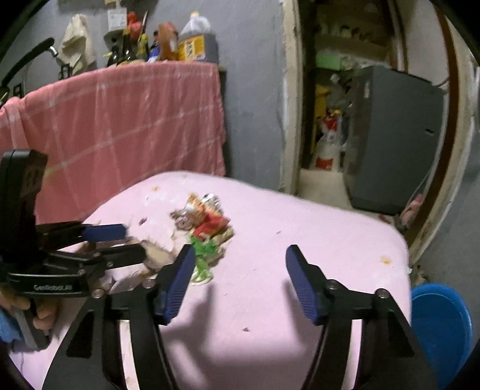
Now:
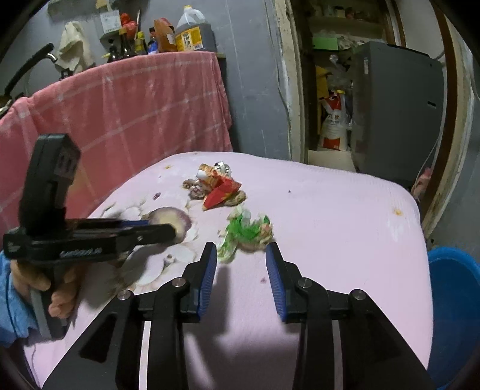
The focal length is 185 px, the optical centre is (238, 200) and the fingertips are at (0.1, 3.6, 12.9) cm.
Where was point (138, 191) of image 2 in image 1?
[124, 212]
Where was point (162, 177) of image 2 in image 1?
[149, 199]
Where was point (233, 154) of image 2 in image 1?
[224, 179]
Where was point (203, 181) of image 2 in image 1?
[190, 215]
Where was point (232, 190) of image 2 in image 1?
[220, 227]
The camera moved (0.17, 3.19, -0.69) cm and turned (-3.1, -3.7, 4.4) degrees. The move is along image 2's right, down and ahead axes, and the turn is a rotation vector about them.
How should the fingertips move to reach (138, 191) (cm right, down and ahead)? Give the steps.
Match in image 1: (124, 212)
Lens distortion: too large to triangulate
Depth ≈ 26.0 cm
Right of the camera ≈ -15.6 cm
Down from the camera ≈ -1.4 cm
Offset = (right, down, depth) - fingertips = (-15.6, -1.4, 26.0) - (0.1, 3.6, 12.9) = (-15.7, -5.0, 13.1) cm
Would closing now pinch that exact spot? no
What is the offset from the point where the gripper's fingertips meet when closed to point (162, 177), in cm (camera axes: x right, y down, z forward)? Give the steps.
Match in image 1: (149, 199)
Lens distortion: too large to triangulate
Depth ≈ 28.0 cm
Right of the camera ≈ -12.2 cm
Down from the camera ≈ -3.7 cm
Offset = (right, down, depth) - fingertips = (-12.2, -3.7, 28.0) - (0.1, 3.6, 12.9) = (-12.3, -7.3, 15.1) cm
Would closing now pinch that exact spot? no
